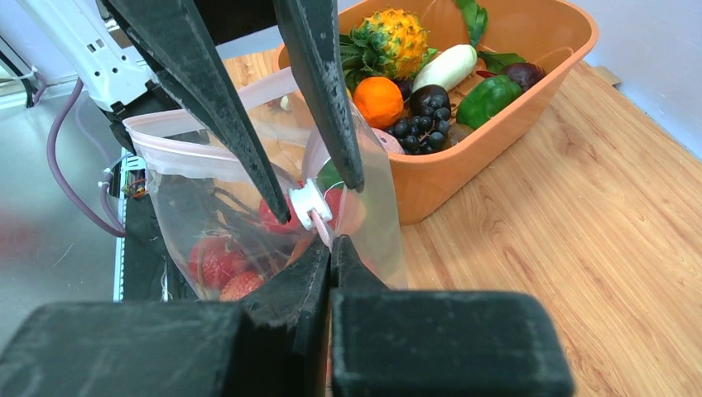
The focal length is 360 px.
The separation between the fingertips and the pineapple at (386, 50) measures 0.375 m.
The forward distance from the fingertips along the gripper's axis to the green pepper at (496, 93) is 0.333 m.
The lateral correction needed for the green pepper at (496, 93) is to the right.
